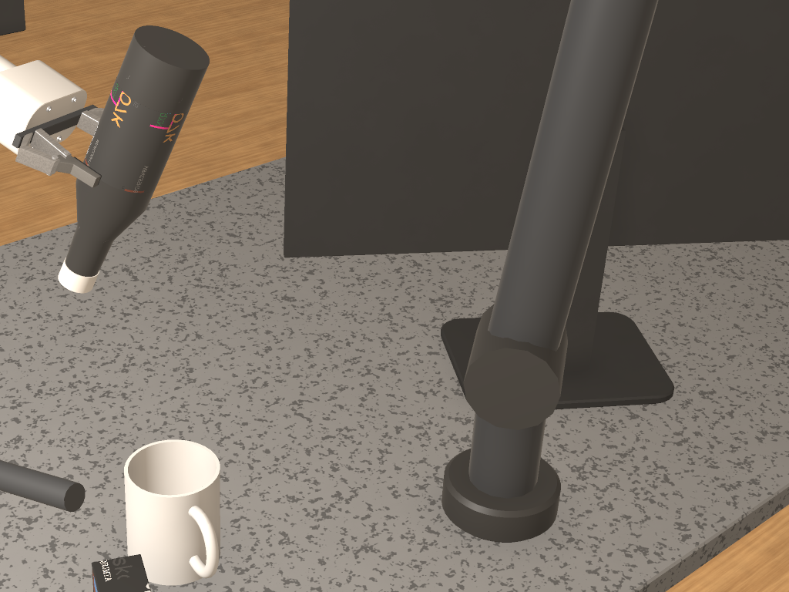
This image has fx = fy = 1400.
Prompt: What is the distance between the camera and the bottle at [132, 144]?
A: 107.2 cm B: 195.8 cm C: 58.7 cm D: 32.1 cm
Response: A: 107.2 cm

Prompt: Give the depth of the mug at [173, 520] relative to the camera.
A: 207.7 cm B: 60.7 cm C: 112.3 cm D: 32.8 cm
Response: C: 112.3 cm

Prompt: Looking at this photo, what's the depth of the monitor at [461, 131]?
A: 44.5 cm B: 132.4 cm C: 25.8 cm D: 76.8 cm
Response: B: 132.4 cm

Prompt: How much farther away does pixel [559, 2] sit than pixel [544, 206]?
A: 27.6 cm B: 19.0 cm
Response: B: 19.0 cm

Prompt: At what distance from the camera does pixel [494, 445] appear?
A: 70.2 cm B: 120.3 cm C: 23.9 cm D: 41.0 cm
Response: B: 120.3 cm

